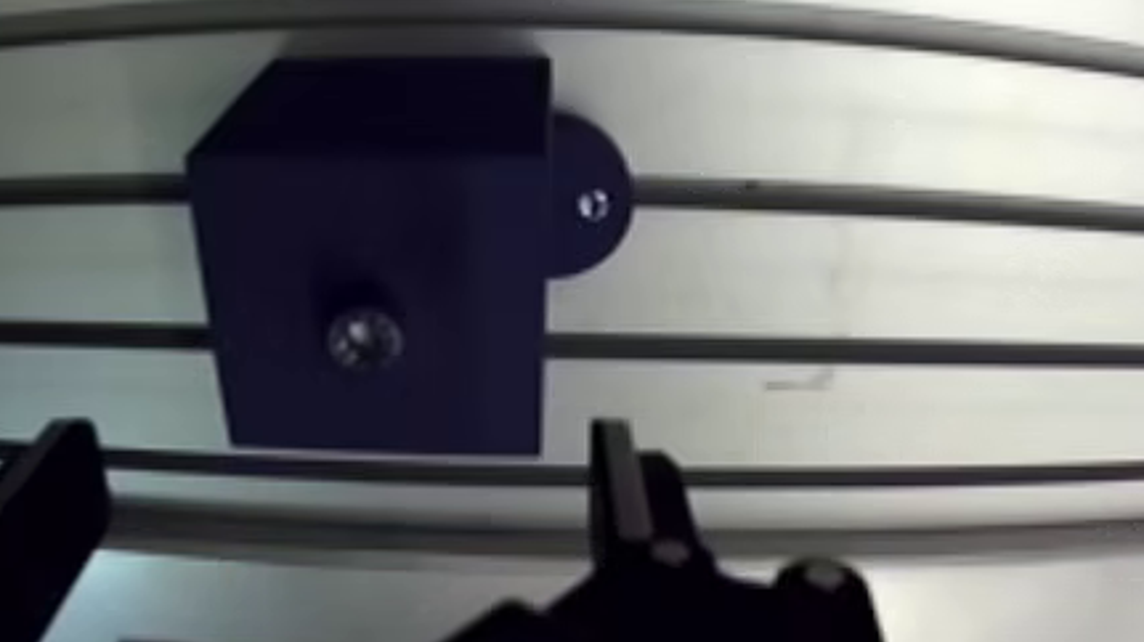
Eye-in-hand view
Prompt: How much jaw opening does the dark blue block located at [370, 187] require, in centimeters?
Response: 7.4 cm

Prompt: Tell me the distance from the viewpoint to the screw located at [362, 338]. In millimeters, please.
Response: 212 mm

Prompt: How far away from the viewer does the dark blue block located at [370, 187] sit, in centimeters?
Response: 20.1 cm

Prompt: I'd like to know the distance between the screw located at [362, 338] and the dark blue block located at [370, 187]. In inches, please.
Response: 1.3 in

